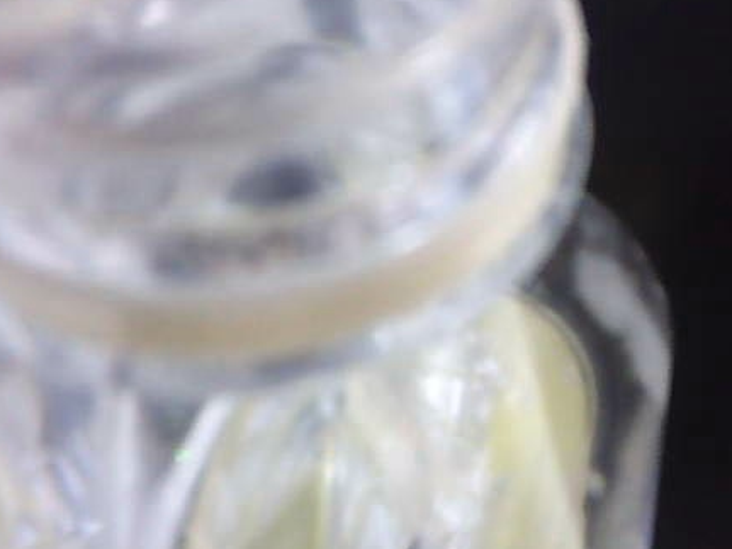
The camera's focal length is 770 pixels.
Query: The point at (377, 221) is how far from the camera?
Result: About 22 cm from the camera.
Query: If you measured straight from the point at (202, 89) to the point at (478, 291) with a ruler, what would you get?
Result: The distance is about 10 cm.
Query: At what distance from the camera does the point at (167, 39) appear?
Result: 24 cm from the camera.
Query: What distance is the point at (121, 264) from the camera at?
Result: Looks like 21 cm.
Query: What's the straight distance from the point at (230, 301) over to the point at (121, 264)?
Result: approx 3 cm
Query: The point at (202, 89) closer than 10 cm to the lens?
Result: No
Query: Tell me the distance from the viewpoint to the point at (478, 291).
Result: That's 21 cm.
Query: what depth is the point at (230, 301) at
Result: That's 22 cm.
